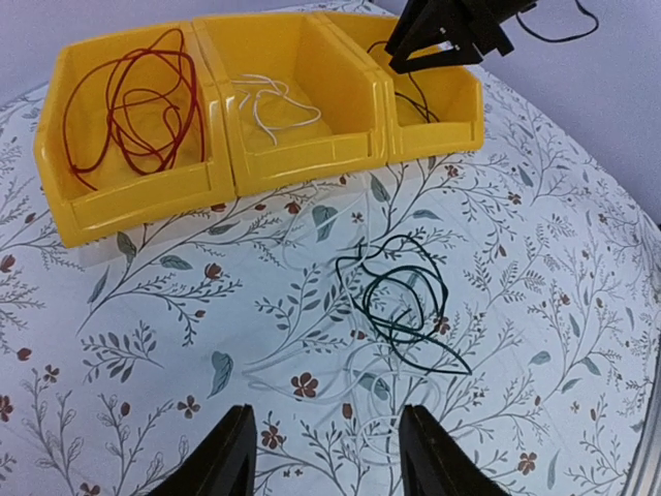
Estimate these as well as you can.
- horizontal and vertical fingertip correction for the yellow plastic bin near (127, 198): 12.3 cm left / 2.9 cm up
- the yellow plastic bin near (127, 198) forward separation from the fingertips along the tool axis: 12.2 cm
